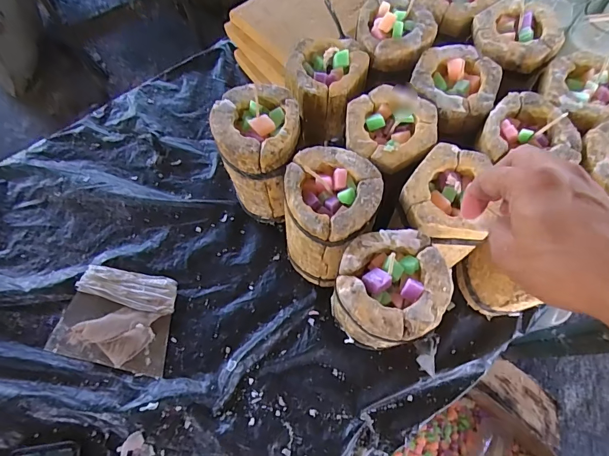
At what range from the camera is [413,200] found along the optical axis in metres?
0.35

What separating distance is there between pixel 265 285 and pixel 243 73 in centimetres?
34.7

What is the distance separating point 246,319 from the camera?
1.499 feet

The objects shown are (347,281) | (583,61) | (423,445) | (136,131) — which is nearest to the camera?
(347,281)

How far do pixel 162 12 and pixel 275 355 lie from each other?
1.61 metres

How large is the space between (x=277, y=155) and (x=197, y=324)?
0.737 feet

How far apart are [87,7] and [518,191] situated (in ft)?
6.94

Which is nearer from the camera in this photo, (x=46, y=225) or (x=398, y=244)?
(x=398, y=244)

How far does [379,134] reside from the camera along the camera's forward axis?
1.297 feet

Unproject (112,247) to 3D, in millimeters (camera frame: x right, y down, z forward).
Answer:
(-243, 25, 489)

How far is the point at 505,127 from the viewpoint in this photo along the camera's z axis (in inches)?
14.66

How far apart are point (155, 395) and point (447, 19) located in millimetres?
532

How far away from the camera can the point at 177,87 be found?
59.8 centimetres

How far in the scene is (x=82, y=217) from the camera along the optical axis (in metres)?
0.50

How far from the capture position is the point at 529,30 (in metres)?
0.42

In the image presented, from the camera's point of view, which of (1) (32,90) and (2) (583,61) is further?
(1) (32,90)

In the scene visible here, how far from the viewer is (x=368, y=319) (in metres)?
0.31

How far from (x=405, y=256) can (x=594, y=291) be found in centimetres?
14.1

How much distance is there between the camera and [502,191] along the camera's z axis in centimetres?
26.9

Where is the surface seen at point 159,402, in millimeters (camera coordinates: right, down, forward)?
(-155, 186, 410)

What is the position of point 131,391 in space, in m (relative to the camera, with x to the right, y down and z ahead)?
(-0.186, 0.176, 0.415)

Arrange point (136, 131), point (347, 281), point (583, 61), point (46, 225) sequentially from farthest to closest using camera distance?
1. point (136, 131)
2. point (46, 225)
3. point (583, 61)
4. point (347, 281)

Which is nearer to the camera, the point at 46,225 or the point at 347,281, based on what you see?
the point at 347,281
